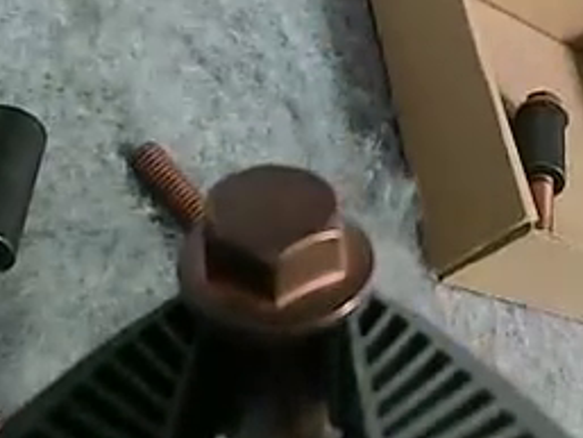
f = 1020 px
[request] How far is the bolt near x=273, y=248 from where the picture was taken?
a: 7.1 centimetres b: 4.7 centimetres c: 10.8 centimetres d: 3.1 centimetres
[reply] c
[request] Compute the depth of the spot at pixel x=309, y=46 in camera coordinates.
a: 17.7 centimetres b: 33.5 centimetres c: 63.3 centimetres d: 119.9 centimetres
[reply] b
[request] Range to the spot at pixel x=361, y=37?
a: 35.8 centimetres b: 10.9 centimetres c: 19.7 centimetres d: 65.1 centimetres
[reply] a
[request] need distance the bolt near x=273, y=248 to the spot at pixel x=343, y=100
a: 9.7 centimetres b: 14.9 centimetres c: 22.9 centimetres
[reply] c
[request] Quick one: depth of the spot at pixel x=572, y=98?
a: 25.0 centimetres b: 44.3 centimetres
[reply] b
